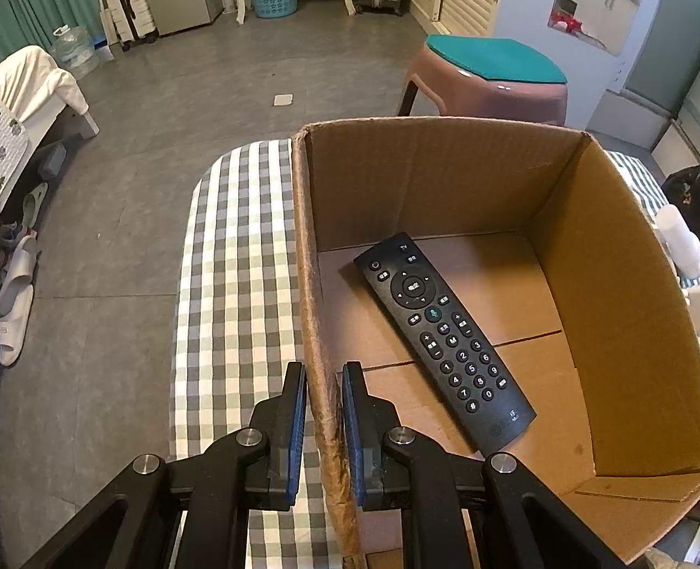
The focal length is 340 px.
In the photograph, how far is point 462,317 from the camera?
0.194 meters

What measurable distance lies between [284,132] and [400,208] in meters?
1.001

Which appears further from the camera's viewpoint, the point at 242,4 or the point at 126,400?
the point at 242,4

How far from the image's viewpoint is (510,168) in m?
0.183

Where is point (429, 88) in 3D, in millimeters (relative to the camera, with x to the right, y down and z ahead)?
(156, -365, 541)

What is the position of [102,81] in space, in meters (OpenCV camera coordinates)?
(-1.536, -1.314, 1.398)

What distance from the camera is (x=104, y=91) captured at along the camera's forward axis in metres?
1.324

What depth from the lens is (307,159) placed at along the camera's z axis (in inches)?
6.09

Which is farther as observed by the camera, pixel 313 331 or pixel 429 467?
pixel 313 331

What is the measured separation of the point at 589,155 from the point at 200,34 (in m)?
2.365

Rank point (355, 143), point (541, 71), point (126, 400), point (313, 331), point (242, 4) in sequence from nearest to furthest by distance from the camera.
point (313, 331) → point (355, 143) → point (541, 71) → point (126, 400) → point (242, 4)

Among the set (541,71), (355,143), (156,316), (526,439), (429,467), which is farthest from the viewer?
(156,316)

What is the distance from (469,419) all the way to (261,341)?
0.139 meters

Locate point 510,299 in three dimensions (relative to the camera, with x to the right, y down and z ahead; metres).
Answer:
(0.116, 0.011, 0.221)

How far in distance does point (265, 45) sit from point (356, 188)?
1.780 meters

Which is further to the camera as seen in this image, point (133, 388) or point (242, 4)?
point (242, 4)

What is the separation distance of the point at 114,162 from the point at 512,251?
4.537 feet

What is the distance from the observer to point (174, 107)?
3.814 feet

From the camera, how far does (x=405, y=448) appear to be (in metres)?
0.072

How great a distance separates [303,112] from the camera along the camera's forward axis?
1.106 m

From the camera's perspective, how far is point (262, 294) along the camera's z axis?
0.229 m

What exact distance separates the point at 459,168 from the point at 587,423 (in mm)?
198

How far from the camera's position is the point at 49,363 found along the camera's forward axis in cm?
67.1
